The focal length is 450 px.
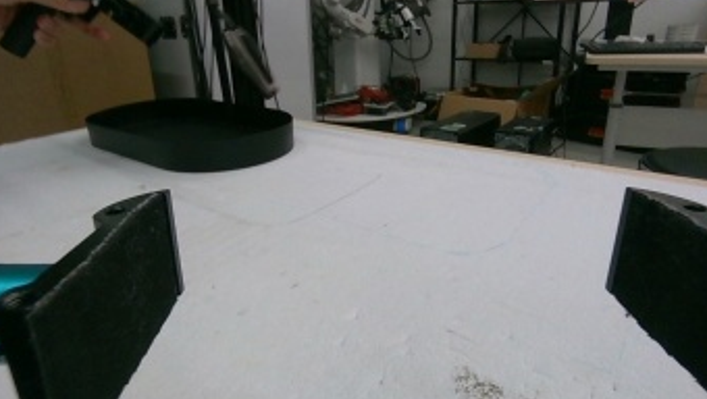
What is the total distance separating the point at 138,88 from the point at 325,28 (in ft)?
5.012

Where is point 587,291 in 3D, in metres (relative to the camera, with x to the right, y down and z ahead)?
(0.116, 0.046, 0.228)

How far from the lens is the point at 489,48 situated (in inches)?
119.60

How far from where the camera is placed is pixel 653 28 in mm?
2485

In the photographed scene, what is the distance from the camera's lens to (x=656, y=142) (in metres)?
1.635

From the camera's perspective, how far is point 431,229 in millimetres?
298

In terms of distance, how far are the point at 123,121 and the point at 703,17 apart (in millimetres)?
2847

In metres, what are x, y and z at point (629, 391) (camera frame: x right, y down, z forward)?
(0.101, 0.071, 0.169)

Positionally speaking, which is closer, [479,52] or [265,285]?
[265,285]

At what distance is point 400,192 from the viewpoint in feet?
1.180

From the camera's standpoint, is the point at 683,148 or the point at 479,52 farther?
the point at 479,52

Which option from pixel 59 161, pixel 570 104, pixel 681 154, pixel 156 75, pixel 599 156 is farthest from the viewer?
pixel 570 104

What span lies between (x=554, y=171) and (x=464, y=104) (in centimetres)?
247.6

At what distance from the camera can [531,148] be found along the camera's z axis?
171.5cm

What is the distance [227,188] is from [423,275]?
206 mm

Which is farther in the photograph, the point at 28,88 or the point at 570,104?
the point at 570,104

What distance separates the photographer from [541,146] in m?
1.797

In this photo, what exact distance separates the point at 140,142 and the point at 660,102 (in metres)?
2.503

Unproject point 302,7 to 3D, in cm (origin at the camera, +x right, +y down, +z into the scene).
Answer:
(-26.8, -100.8, 233.2)

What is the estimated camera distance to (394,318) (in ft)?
0.699

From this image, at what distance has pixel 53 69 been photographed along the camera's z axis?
1.636 m

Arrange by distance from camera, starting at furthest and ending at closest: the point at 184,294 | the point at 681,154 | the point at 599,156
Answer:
the point at 599,156, the point at 681,154, the point at 184,294

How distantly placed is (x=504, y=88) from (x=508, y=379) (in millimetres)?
3001
